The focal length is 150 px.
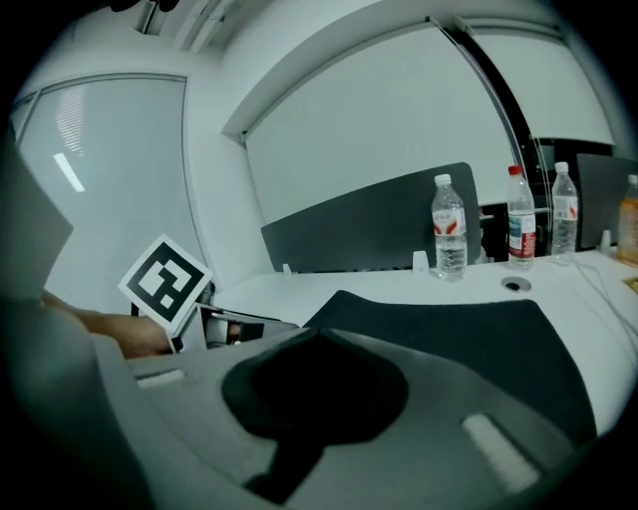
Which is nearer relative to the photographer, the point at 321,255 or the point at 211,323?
the point at 211,323

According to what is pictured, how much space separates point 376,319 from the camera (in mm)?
248

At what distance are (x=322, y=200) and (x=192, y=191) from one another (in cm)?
73.1

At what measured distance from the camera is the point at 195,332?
0.094 metres

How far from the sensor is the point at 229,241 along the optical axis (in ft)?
2.711

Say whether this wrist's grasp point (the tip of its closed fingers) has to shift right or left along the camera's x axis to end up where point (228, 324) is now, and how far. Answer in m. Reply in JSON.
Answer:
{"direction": "left", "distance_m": 0.086}

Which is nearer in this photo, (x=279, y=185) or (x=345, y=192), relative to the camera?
(x=345, y=192)

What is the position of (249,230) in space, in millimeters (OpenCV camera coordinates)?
(-463, -145, 937)

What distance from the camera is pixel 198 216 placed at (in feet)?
2.259

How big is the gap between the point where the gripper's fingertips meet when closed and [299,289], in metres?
0.395

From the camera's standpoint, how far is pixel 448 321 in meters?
0.181

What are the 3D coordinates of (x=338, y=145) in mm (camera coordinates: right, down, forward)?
(80, -456, 562)

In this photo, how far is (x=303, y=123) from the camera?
606 millimetres

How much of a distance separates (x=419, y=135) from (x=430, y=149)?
0.064 metres

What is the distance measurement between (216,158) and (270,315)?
3.344ft

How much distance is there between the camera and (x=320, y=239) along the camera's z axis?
52.8cm

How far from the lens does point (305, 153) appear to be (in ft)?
2.154

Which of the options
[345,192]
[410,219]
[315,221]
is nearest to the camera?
[410,219]

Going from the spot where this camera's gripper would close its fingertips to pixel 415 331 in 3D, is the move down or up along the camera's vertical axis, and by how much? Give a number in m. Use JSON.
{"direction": "down", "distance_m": 0.068}

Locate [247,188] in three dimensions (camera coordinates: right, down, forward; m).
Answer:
(-0.501, -0.444, 0.943)

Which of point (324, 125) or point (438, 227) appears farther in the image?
point (324, 125)

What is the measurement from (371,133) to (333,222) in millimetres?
394

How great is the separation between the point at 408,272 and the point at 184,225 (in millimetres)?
1028

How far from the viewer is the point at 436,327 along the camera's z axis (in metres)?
0.182

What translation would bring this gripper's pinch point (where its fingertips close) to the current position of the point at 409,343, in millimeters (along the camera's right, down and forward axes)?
(134, 76, 70)

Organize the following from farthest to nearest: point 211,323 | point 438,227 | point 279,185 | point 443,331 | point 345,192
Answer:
point 279,185 > point 345,192 > point 438,227 > point 443,331 > point 211,323

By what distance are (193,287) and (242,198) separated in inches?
38.77
